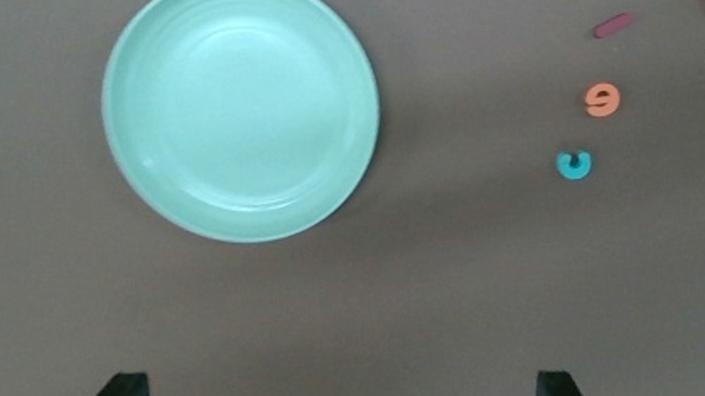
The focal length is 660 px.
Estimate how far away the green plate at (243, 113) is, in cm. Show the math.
Actual span ≈ 19.8 cm
Edges: (103, 107), (378, 107)
Apparent span = 378 - 103 = 275 px
Depth = focal length · actual span / apparent span = 660 · 19.8 / 275 = 47.5 cm
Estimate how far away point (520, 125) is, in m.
0.504
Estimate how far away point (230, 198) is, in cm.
50.1
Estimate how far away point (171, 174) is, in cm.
49.4
